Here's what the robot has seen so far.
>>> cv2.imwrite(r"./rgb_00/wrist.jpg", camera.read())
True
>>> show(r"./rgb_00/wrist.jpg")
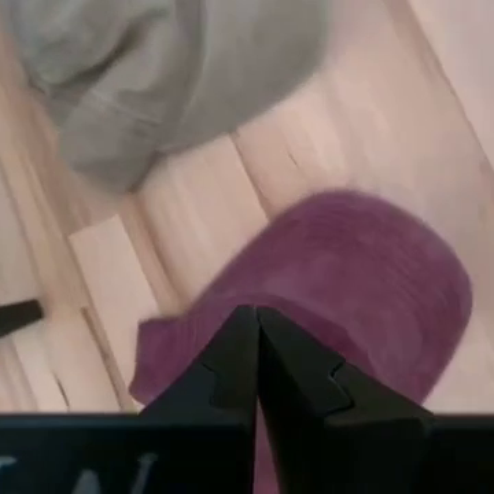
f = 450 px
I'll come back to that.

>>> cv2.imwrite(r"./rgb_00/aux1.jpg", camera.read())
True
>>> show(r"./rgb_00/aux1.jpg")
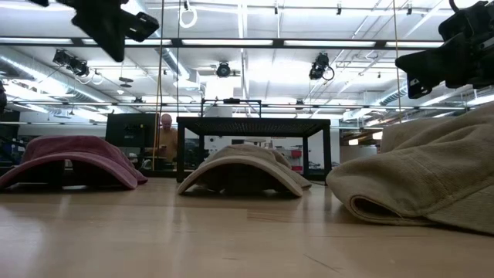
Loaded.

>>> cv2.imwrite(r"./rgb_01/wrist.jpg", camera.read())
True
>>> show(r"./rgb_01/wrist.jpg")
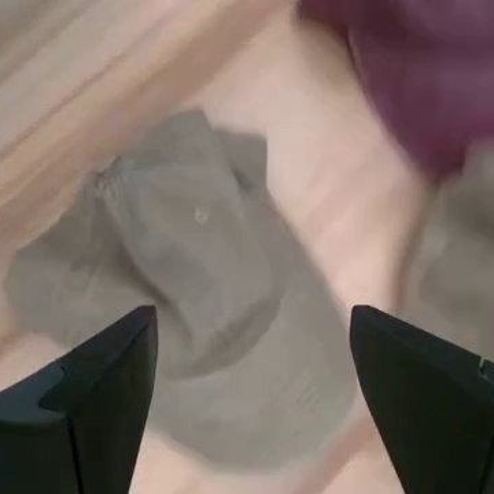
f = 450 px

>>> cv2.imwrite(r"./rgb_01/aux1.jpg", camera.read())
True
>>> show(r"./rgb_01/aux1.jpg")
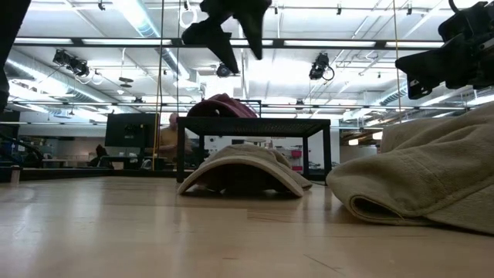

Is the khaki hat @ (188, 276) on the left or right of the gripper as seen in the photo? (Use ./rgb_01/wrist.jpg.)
left
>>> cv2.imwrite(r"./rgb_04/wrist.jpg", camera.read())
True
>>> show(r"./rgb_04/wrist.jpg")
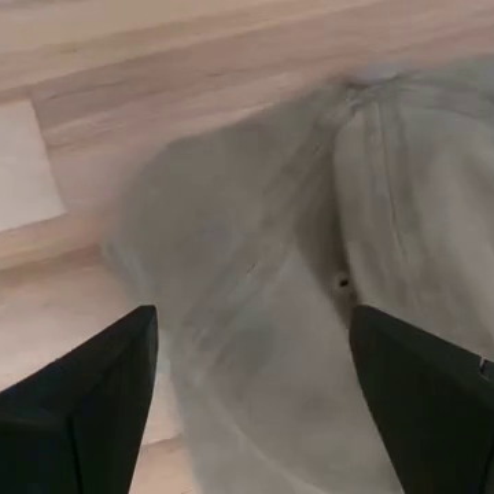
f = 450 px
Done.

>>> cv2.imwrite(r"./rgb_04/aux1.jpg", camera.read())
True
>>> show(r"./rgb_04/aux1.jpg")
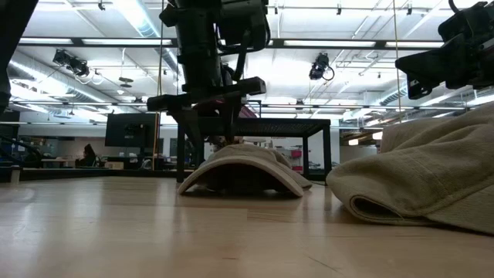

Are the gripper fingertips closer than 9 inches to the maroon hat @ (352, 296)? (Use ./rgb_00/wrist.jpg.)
Yes.
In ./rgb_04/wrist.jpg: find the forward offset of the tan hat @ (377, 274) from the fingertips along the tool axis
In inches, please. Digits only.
1.0
